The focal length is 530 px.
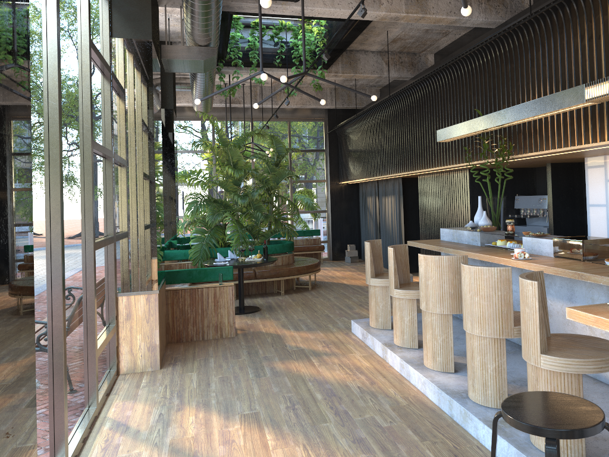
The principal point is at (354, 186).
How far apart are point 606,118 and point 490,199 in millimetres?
1692

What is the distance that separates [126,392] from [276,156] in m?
6.10

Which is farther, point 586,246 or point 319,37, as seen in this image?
point 319,37

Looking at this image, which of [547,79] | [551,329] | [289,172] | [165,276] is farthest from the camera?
[289,172]

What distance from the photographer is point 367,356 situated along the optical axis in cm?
541

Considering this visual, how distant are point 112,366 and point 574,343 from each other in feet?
13.6

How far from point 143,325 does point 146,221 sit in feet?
3.32

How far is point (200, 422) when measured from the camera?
12.8 feet

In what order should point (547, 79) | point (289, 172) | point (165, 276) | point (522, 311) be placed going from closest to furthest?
1. point (522, 311)
2. point (547, 79)
3. point (165, 276)
4. point (289, 172)

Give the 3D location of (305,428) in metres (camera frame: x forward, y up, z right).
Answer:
(3.74, -1.72, -0.35)

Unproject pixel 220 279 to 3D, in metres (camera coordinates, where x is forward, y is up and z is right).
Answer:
(6.38, -1.12, -1.62)

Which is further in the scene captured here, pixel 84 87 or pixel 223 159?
pixel 223 159

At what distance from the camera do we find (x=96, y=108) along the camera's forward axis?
185 inches

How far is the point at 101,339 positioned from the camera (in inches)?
177

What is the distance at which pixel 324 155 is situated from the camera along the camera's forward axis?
558 inches

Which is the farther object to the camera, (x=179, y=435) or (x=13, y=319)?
(x=179, y=435)

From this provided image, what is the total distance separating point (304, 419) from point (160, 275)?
2.46m

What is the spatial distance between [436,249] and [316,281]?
185 inches

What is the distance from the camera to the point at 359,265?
41.8 feet

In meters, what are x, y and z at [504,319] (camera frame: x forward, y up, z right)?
(3.57, -0.90, 1.01)

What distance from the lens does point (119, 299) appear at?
16.8 ft

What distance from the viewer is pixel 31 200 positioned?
1.44 metres

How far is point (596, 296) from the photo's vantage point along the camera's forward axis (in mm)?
4101
